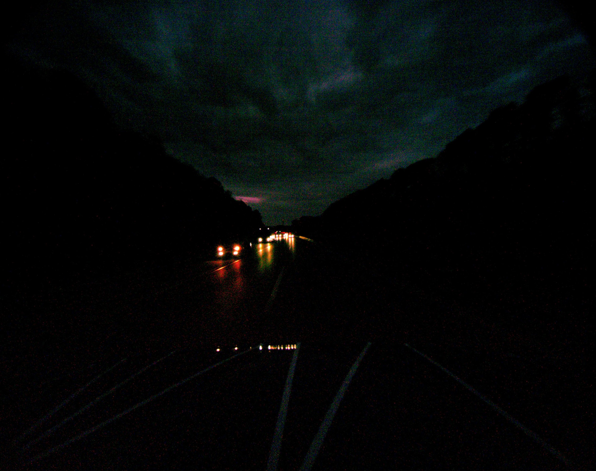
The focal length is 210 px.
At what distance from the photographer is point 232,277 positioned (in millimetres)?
8735

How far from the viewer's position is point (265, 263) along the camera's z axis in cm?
1251

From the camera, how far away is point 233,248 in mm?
15997

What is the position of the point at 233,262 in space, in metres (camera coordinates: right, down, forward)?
(-4.40, 1.63, 14.12)

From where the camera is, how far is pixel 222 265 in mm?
12722

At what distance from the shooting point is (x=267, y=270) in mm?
10177

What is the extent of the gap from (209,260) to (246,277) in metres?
8.36

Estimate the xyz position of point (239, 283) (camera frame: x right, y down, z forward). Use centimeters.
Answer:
(-216, 165, 752)

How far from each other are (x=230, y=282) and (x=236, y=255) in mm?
8433

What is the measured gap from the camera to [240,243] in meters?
17.9

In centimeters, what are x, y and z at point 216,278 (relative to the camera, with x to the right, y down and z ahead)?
(-345, 168, 869)

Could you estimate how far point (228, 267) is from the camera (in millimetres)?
11599

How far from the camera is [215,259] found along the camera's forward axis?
15896 mm

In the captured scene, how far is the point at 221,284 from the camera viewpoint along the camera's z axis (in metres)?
7.43
